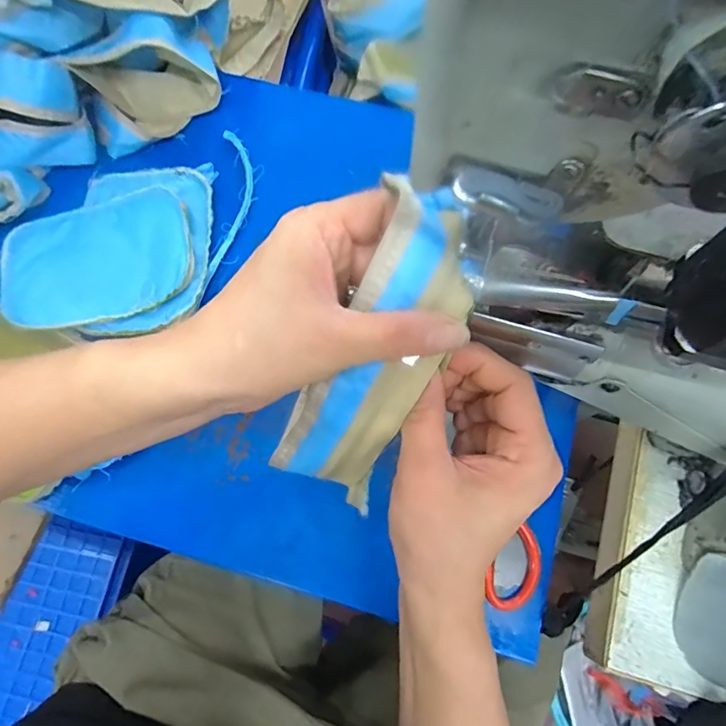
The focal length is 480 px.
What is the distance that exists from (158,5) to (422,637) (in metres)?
0.67

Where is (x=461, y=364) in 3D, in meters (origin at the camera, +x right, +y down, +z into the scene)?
(0.050, 0.001, 0.241)

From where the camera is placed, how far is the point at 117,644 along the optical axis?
427 millimetres

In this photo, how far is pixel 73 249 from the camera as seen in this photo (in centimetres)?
52.2

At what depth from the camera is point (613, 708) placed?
2.404 ft

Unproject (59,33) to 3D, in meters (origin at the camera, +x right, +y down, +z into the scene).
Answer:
(-0.324, -0.351, 0.529)

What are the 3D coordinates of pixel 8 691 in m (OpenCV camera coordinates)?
(-0.509, 0.473, 0.664)

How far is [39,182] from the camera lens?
547 millimetres

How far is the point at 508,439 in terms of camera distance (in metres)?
0.23

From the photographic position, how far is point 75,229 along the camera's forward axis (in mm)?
523

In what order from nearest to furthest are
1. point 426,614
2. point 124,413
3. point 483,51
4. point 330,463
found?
point 483,51
point 124,413
point 426,614
point 330,463

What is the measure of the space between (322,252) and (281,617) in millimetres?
397

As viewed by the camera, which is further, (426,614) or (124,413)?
(426,614)

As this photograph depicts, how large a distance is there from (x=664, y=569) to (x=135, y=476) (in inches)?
18.29

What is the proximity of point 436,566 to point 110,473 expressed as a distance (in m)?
0.36

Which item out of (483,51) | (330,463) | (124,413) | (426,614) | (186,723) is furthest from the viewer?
(186,723)

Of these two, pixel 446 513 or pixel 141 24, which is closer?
pixel 446 513

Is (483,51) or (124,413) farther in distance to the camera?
(124,413)

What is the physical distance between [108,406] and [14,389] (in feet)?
0.15

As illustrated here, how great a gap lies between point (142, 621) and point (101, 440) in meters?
0.31

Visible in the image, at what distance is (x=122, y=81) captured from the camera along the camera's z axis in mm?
564

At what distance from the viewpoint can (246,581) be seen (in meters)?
0.46

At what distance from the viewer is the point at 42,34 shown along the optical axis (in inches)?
20.39
